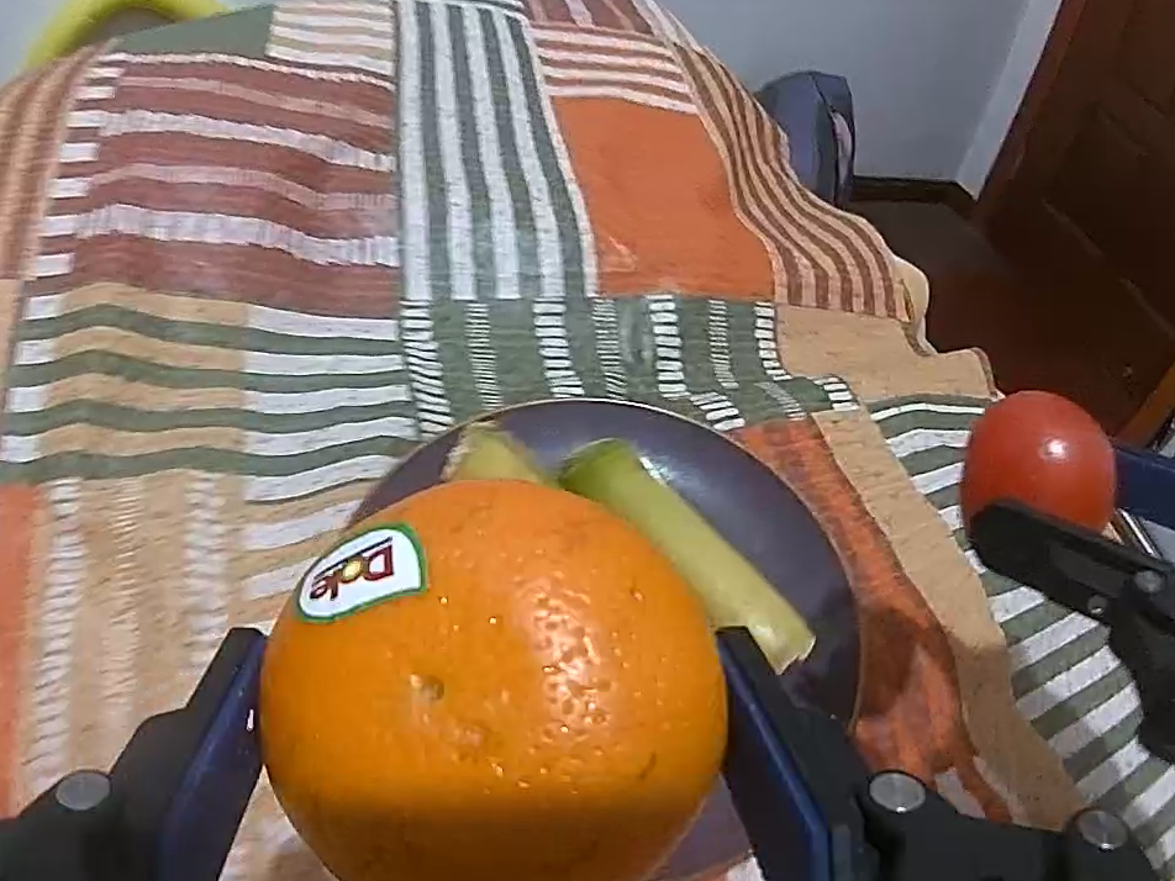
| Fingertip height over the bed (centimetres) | 11.8 |
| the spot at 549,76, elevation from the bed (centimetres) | 4.7 |
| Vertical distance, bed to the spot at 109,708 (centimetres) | 0.0 |
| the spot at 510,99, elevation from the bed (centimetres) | 4.4 |
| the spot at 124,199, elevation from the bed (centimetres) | 5.8 |
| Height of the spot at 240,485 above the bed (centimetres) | 0.0 |
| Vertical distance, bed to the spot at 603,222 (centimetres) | 1.7 |
